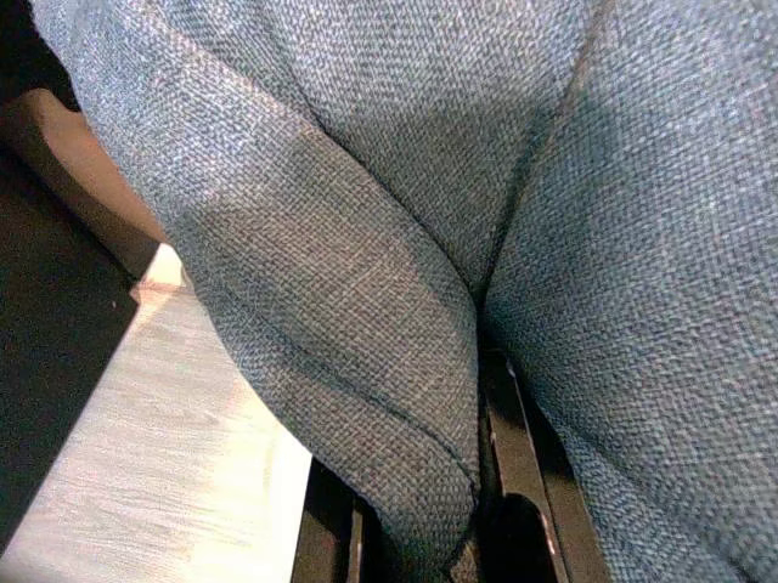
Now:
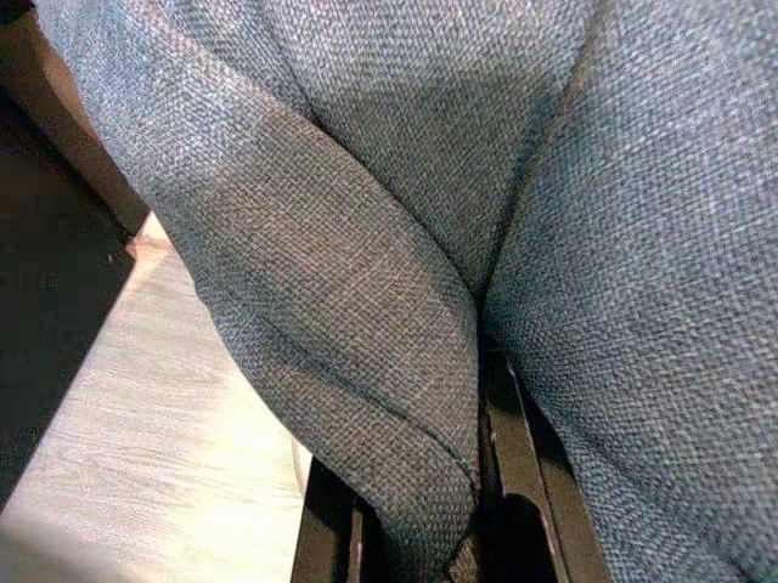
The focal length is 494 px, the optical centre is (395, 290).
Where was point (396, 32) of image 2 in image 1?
moved
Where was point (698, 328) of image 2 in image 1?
moved
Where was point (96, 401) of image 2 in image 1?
[96, 444]
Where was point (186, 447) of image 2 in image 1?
[183, 490]
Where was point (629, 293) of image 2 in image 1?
moved
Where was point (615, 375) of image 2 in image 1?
moved
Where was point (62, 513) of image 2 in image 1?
[60, 557]
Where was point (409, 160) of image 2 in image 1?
moved
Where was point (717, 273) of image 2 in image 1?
moved
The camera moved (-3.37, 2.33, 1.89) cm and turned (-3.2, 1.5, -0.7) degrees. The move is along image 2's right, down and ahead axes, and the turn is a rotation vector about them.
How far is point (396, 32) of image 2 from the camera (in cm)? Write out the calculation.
In image 1: it moved, so can't triangulate
Depth ≈ 6.5 cm
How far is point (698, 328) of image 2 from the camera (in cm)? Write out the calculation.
In image 1: it moved, so can't triangulate
Depth ≈ 5.8 cm
